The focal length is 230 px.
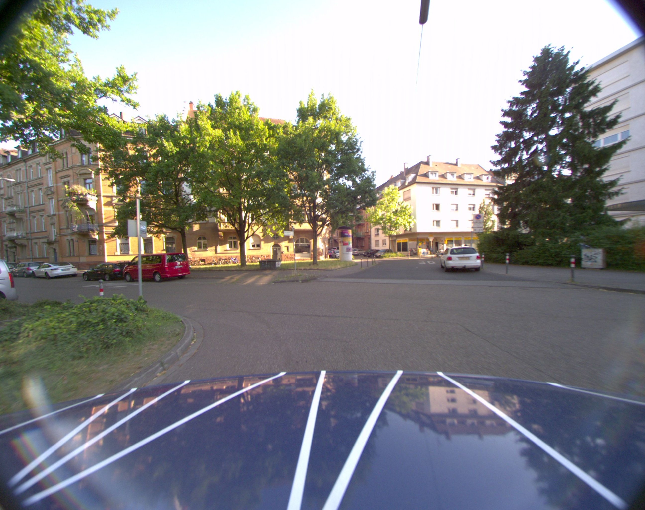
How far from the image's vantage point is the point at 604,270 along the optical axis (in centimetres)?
1154

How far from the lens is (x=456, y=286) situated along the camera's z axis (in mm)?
9151

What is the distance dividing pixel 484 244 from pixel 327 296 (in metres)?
17.0

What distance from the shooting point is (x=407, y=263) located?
71.2 feet

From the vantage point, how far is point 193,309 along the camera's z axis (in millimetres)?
7332

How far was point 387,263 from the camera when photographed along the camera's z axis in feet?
74.6

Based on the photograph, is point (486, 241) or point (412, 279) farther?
point (486, 241)

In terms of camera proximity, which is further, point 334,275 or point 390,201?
point 390,201

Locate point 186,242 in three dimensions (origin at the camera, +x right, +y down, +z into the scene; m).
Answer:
(-18.03, -2.01, 29.66)

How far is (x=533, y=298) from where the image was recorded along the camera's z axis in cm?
673

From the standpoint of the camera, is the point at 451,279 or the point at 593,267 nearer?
the point at 451,279

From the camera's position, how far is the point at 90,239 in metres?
28.1

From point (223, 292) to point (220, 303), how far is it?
2.51 m

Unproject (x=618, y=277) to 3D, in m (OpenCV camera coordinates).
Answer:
(12.39, 0.82, 9.50)

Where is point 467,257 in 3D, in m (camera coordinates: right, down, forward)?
(7.62, 0.00, 12.03)

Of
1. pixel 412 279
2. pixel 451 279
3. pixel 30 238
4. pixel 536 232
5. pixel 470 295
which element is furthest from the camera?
pixel 30 238

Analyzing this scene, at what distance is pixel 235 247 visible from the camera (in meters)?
35.8

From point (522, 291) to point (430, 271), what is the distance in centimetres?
544

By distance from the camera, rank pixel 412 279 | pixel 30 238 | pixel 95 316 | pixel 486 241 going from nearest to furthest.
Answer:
pixel 95 316, pixel 412 279, pixel 486 241, pixel 30 238

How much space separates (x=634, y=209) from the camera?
17.7 metres

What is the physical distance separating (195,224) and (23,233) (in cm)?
2594

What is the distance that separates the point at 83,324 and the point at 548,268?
19345 mm

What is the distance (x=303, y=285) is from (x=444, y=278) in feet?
22.9
